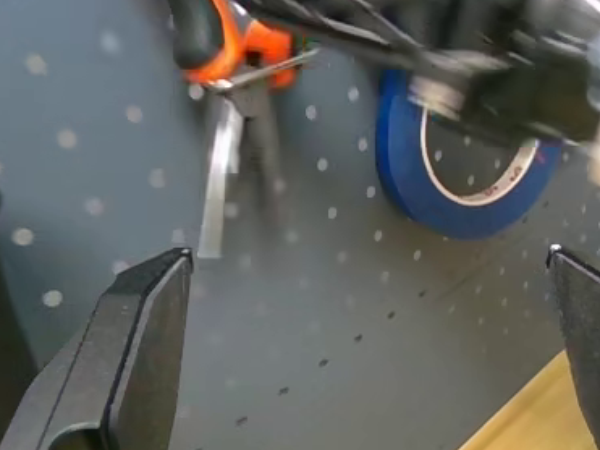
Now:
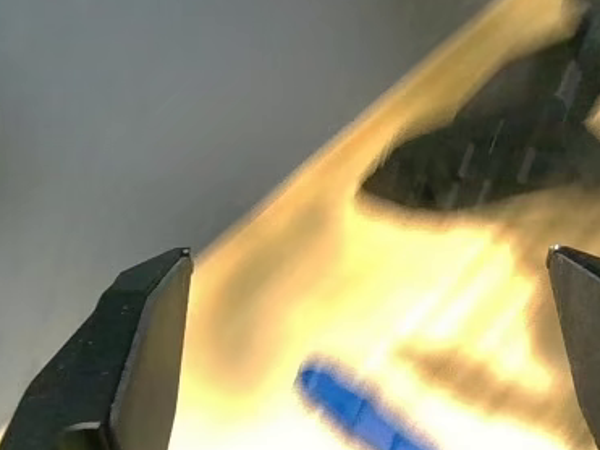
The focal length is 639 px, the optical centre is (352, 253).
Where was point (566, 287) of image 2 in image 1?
on the gripper
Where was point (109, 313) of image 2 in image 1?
on the gripper
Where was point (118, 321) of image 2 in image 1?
on the gripper
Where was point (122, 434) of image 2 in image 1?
on the gripper
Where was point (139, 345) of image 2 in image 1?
on the gripper
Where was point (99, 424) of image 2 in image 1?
on the gripper
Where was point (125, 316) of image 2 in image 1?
on the gripper
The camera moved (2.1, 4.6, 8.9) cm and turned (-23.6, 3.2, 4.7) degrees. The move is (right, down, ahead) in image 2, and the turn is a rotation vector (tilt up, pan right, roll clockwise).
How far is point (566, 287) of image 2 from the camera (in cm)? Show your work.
Same point in image 1: it moves with the camera, so can't triangulate
Depth ≈ 12.2 cm
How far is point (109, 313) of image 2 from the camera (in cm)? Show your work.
Same point in image 1: it moves with the camera, so can't triangulate
Depth ≈ 9.9 cm
